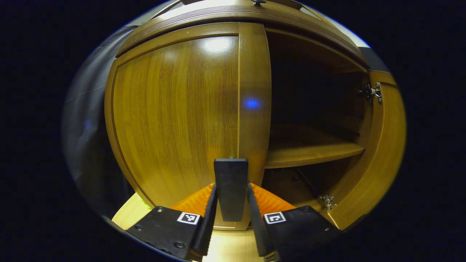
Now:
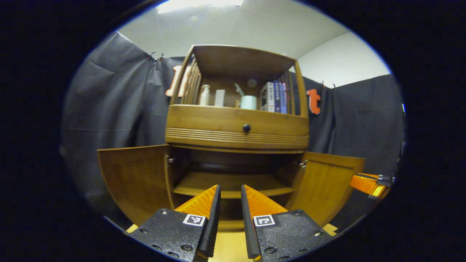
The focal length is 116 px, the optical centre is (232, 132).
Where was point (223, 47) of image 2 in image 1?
out of view
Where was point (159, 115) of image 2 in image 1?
hidden
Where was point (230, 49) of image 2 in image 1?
out of view
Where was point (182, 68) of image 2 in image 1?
out of view
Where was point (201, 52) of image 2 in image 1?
out of view
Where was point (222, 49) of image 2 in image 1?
out of view
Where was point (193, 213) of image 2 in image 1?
on the gripper
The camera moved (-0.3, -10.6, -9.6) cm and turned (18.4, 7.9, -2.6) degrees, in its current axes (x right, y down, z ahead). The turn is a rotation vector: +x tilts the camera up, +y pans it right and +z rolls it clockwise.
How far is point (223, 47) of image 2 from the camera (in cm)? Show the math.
Same point in image 1: out of view, so can't triangulate
Depth: about 23.8 cm
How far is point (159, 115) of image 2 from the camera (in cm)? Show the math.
Same point in image 1: hidden, so can't triangulate
Depth: about 35.4 cm
